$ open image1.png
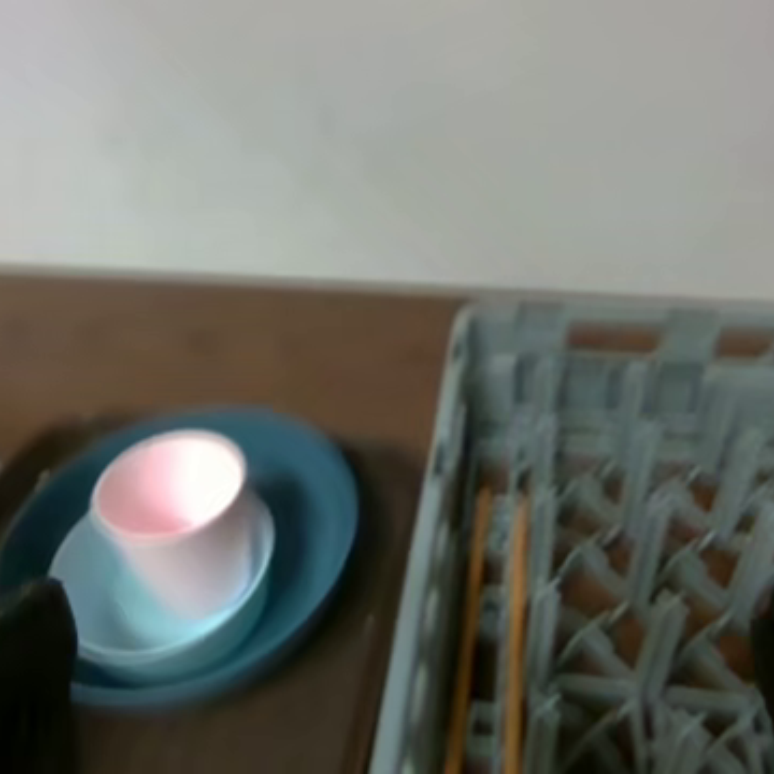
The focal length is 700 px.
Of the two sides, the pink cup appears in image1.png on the left.
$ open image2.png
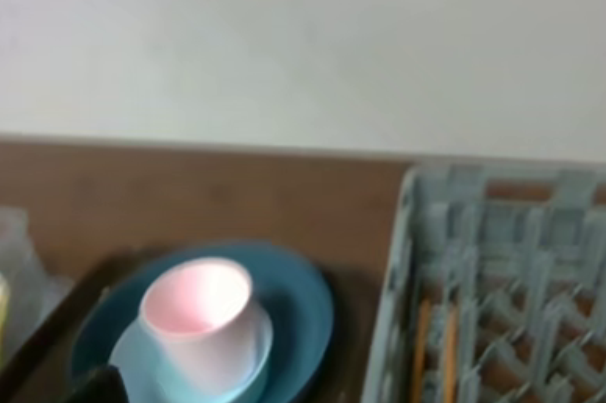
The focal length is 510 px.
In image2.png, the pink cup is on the left.
